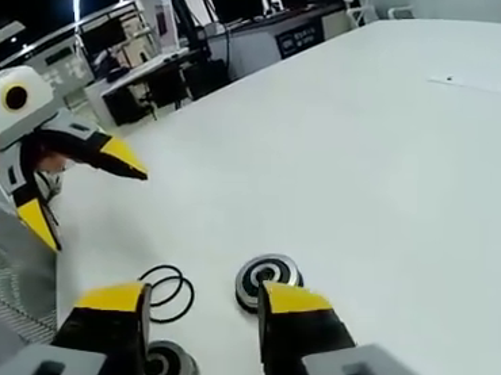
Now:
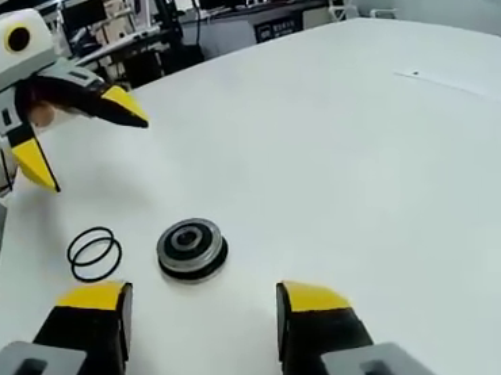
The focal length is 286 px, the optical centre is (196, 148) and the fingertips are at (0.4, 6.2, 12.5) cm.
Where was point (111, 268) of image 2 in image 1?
[186, 307]
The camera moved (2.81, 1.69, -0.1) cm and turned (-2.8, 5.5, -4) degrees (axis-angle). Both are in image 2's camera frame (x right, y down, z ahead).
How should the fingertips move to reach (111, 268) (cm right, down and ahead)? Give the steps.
In image 1: (186, 307)
Lens distortion: too large to triangulate
Estimated depth ≈ 18.6 cm
Right of the camera ≈ -6.1 cm
Down from the camera ≈ 8.6 cm
From the fingertips = (right, down, depth) − fingertips = (-6.1, 8.6, 18.6) − (0.4, 6.2, 12.5) = (-6.5, 2.4, 6.1) cm
Would the fingertips close on that exact spot? no
